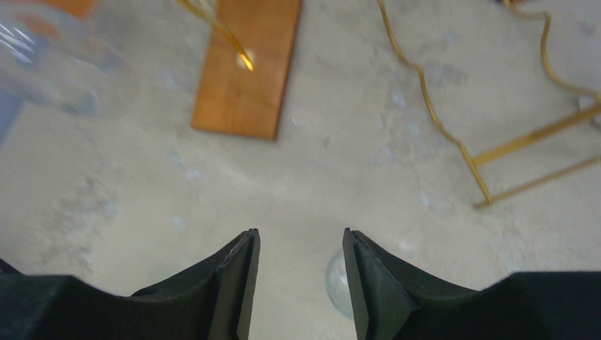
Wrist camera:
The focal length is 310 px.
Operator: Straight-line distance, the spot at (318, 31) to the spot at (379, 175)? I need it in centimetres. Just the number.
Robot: 21.9
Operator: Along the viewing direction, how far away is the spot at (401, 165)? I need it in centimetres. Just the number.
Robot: 38.6
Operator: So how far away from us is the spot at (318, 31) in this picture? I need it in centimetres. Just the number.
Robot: 42.9
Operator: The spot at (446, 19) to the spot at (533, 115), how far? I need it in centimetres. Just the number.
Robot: 16.4
